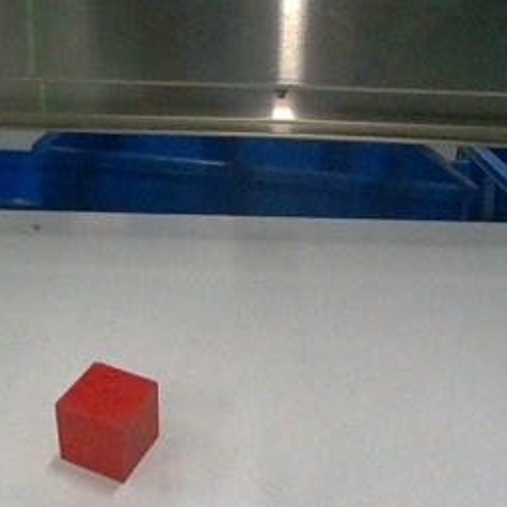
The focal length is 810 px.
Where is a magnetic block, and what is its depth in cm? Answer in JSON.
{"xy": [107, 415], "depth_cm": 35.6}
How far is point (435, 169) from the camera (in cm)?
89.4
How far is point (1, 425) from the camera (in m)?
0.396
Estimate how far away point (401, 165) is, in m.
0.895
